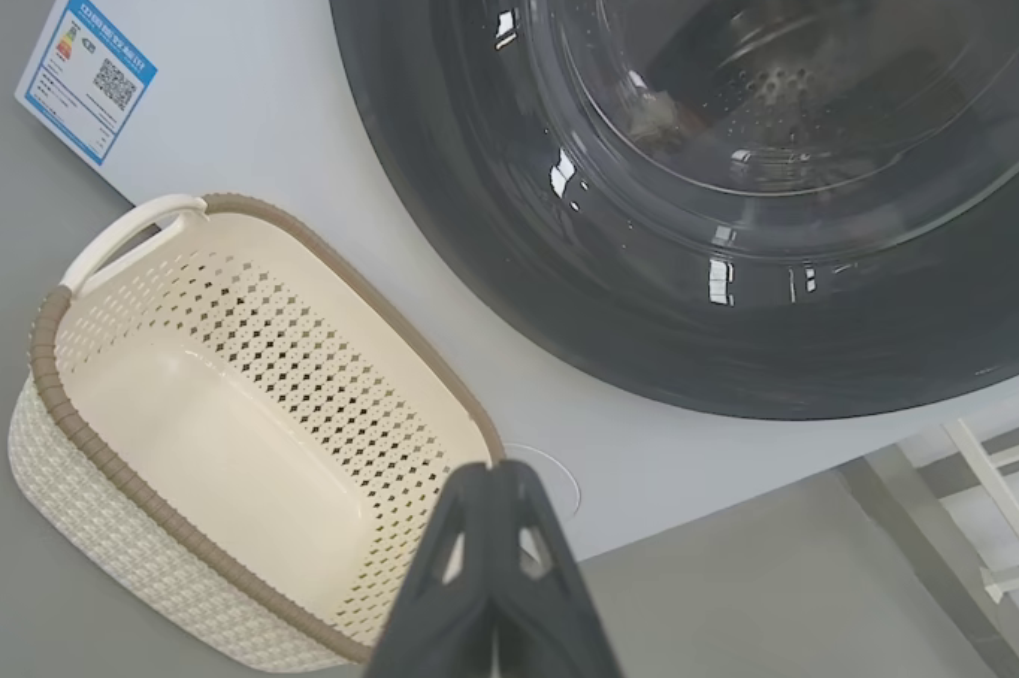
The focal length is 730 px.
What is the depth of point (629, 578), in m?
0.787
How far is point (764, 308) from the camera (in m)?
0.420
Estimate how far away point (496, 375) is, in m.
0.535
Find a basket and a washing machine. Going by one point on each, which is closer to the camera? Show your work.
Basket: pixel (245, 427), depth: about 53.5 cm
Washing machine: pixel (795, 129), depth: about 40.9 cm
Compare the depths: 40.9 < 53.5
Closer: washing machine
